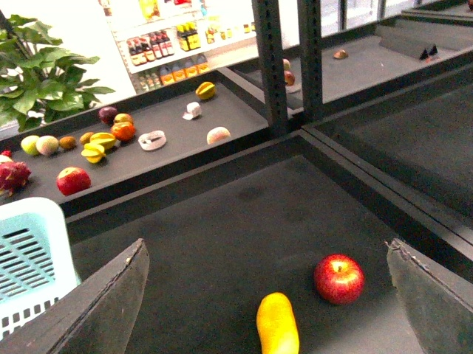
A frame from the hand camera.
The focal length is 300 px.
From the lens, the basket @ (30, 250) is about forty centimetres away.
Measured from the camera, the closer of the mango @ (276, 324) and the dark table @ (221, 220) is the mango.
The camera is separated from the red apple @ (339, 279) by forty-seven centimetres.
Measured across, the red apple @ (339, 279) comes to eight centimetres.
